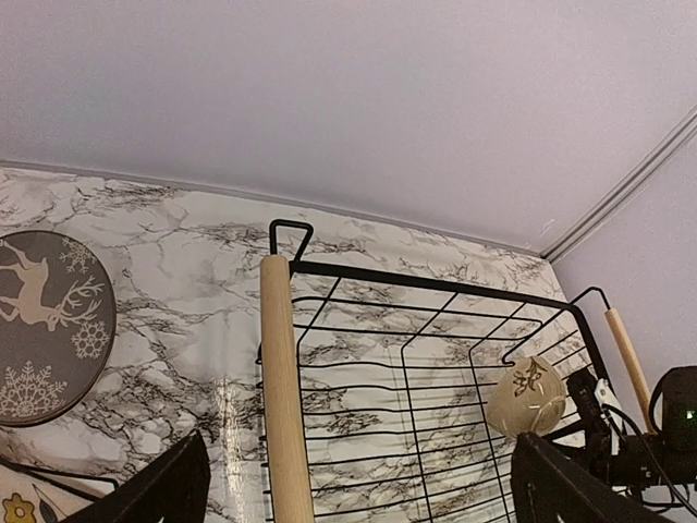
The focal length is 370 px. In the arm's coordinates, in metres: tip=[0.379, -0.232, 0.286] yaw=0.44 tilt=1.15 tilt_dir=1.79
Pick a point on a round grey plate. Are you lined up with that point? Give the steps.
Round grey plate: at (57, 293)
Spot straight below the gripper: (282, 481)
Gap right in the picture ~ -0.221 m
Gap up in the picture ~ 0.148 m
Picture right, in the arm's axes = (cos(yaw), sin(yaw)) = (cos(0.44), sin(0.44)) = (0.905, 0.426)
Picture up, in the arm's axes = (-sin(yaw), cos(yaw)) = (-0.426, 0.905)
Move = gap right * picture right + gap up * picture up = -0.221 * (0.905, 0.426) + 0.148 * (-0.426, 0.905) = (-0.263, 0.040) m
New position = tip + move = (0.379, -0.232) + (-0.263, 0.040) = (0.116, -0.192) m
Distance to move = sqrt((-0.263)**2 + 0.040**2) = 0.266 m
Lined up (within 0.02 m)? 0.266 >= 0.02, so no
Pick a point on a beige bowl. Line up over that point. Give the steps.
Beige bowl: at (528, 398)
Spot straight below the gripper: (282, 481)
Gap right in the picture ~ 0.313 m
Gap up in the picture ~ 0.102 m
Picture right, in the arm's axes = (cos(yaw), sin(yaw)) = (cos(0.44), sin(0.44)) = (0.905, 0.426)
Picture up, in the arm's axes = (-sin(yaw), cos(yaw)) = (-0.426, 0.905)
Move = gap right * picture right + gap up * picture up = 0.313 * (0.905, 0.426) + 0.102 * (-0.426, 0.905) = (0.240, 0.226) m
New position = tip + move = (0.379, -0.232) + (0.240, 0.226) = (0.619, -0.006) m
Distance to move = sqrt(0.240**2 + 0.226**2) = 0.330 m
Lined up before moving (within 0.02 m)? 0.330 >= 0.02, so no
